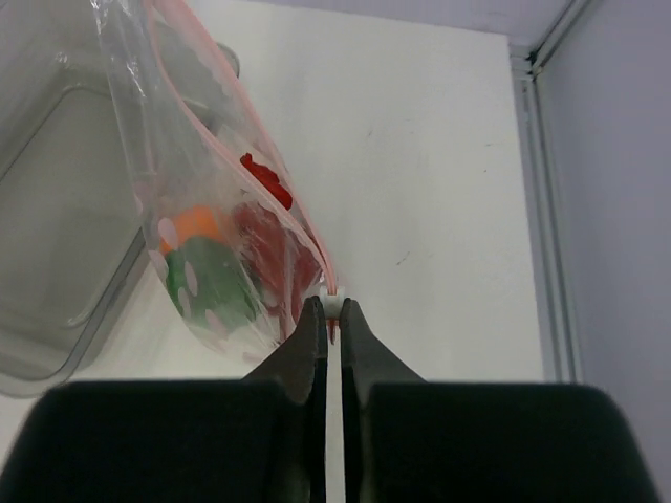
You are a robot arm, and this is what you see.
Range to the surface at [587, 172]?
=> 559 millimetres
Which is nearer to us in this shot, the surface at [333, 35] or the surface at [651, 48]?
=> The surface at [651, 48]
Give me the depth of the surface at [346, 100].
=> 588 millimetres
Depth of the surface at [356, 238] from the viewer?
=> 519 millimetres
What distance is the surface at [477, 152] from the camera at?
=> 581 millimetres
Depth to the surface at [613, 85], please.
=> 523 millimetres
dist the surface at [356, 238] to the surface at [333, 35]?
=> 337 millimetres
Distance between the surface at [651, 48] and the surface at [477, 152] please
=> 220 millimetres
